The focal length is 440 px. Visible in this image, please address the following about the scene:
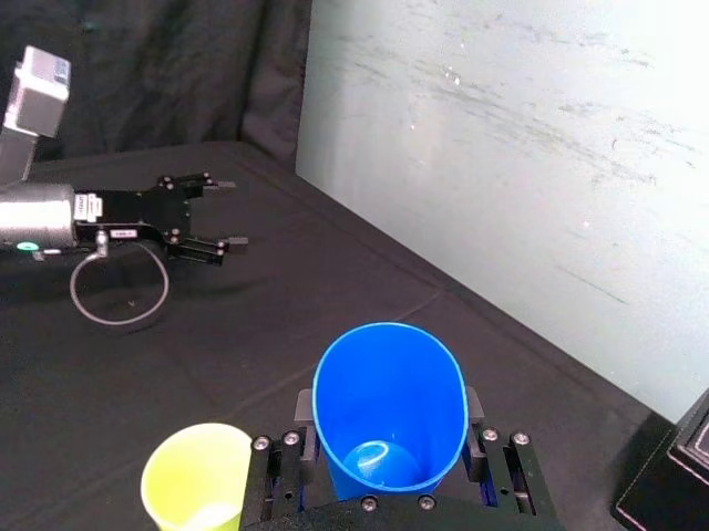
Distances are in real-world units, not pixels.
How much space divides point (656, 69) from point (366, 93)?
584 mm

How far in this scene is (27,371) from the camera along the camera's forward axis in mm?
377

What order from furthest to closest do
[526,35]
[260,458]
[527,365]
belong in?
[526,35] → [527,365] → [260,458]

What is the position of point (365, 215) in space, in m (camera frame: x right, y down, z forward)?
(0.016, -0.148, 1.124)

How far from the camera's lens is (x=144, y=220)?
15.75 inches

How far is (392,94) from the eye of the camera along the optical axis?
0.930 m

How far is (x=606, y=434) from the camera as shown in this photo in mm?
409

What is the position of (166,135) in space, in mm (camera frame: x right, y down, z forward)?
(-361, -258, 816)

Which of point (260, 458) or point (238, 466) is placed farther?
point (238, 466)

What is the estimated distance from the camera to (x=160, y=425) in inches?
13.93

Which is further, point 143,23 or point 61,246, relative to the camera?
point 143,23

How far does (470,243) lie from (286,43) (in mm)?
538

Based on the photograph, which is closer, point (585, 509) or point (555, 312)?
point (585, 509)

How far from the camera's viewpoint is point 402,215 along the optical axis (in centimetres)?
101.5

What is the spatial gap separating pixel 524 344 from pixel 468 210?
423mm

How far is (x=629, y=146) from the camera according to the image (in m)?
0.614

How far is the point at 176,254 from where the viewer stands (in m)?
0.413

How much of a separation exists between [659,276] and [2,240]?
2.561 feet

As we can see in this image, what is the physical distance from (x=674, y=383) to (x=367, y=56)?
846 millimetres

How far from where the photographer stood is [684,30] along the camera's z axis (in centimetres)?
53.3

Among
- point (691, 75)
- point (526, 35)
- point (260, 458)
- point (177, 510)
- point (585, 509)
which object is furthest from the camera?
point (526, 35)

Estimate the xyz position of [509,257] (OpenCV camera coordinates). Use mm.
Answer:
(283, -29, 821)
